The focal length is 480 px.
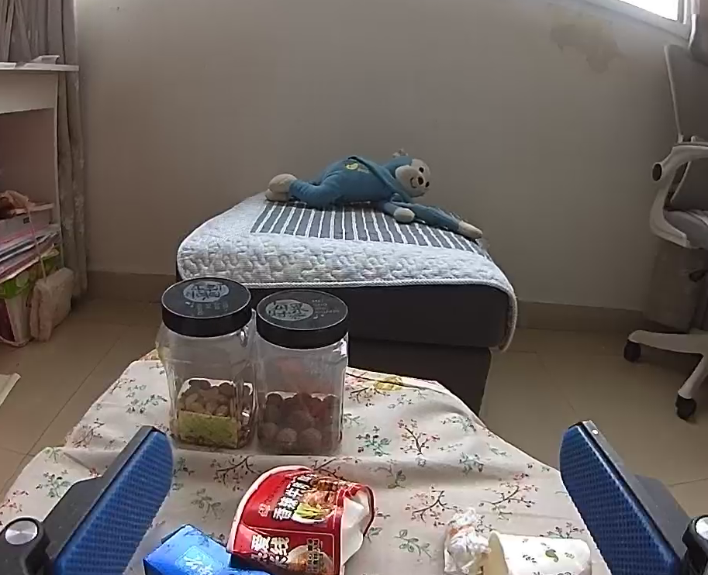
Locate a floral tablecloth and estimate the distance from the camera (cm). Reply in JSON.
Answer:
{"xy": [432, 466], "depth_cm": 47.0}

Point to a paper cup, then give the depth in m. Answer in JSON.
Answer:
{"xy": [535, 568], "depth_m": 0.302}

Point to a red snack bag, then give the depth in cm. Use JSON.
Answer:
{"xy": [303, 520], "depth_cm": 32.6}

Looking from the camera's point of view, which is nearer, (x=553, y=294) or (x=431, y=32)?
(x=431, y=32)

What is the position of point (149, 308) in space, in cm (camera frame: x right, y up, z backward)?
(-61.9, -6.0, -135.5)

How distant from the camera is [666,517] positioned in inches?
2.80

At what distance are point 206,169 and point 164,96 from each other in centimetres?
25.1

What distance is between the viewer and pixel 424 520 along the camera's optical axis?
412 millimetres

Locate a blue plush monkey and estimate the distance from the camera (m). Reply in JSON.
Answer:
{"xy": [367, 180], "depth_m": 1.022}

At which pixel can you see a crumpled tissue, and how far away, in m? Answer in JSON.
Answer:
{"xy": [464, 549], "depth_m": 0.347}

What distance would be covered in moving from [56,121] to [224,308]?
3.604 ft

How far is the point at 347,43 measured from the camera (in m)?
1.16

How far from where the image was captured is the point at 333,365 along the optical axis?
0.45 meters

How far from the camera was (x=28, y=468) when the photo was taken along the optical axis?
0.40 m

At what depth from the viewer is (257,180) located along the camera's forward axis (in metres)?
1.30

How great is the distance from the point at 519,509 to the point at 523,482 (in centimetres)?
4.9

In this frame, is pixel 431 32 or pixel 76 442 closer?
pixel 76 442

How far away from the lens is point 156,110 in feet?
3.98

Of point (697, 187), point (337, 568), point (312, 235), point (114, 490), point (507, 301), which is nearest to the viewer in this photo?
point (114, 490)

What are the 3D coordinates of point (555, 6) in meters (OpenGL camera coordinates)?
(0.572, 0.813, -1.116)

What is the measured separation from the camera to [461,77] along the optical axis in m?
1.20

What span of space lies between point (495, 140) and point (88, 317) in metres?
1.29
